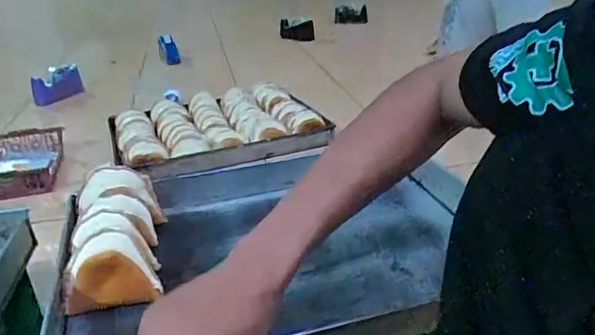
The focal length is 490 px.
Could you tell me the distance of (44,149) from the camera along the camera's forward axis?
4.779 ft

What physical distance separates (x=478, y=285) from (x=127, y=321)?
1.449 feet

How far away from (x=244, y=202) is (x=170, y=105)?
0.854 m

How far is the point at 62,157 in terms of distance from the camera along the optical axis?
1525mm

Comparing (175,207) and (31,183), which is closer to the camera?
(175,207)

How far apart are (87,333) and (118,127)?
39.80 inches

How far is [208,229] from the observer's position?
838 millimetres

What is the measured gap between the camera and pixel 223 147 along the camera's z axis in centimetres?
135.6

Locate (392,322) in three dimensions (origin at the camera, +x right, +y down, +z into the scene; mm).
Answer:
(108, 175, 558)

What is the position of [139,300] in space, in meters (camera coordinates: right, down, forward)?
(-0.207, 0.174, 0.645)

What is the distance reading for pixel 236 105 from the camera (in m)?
1.573

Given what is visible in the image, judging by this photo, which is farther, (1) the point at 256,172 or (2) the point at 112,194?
(1) the point at 256,172

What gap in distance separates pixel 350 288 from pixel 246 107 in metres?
0.989

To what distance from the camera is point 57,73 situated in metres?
1.912

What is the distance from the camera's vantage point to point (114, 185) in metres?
0.780

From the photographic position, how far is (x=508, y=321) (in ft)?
1.318

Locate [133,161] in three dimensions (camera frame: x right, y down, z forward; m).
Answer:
(-0.408, -0.015, 1.229)

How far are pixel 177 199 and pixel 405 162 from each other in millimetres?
503

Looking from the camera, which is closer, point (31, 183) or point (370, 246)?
point (370, 246)

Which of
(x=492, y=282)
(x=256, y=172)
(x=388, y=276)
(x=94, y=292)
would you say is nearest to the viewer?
(x=492, y=282)

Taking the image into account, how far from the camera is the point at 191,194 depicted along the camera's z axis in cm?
84.4

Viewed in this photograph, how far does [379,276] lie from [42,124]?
73.10 inches

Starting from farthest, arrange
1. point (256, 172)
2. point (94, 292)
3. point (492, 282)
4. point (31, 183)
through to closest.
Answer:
point (31, 183) > point (256, 172) > point (94, 292) > point (492, 282)
